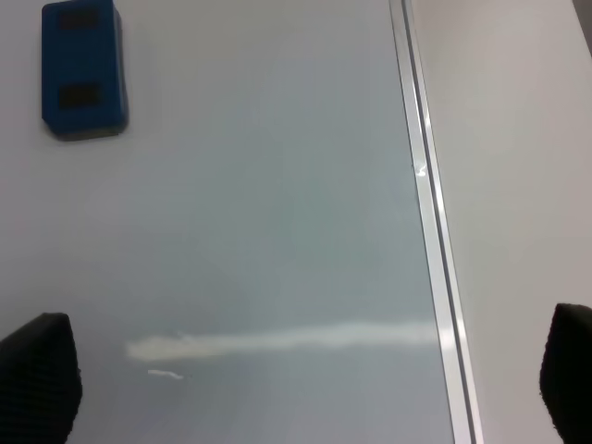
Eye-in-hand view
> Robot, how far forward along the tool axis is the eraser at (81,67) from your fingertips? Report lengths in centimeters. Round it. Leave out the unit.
32
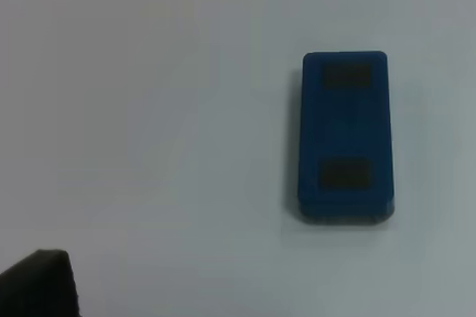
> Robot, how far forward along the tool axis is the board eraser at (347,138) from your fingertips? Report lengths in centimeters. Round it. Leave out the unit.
26
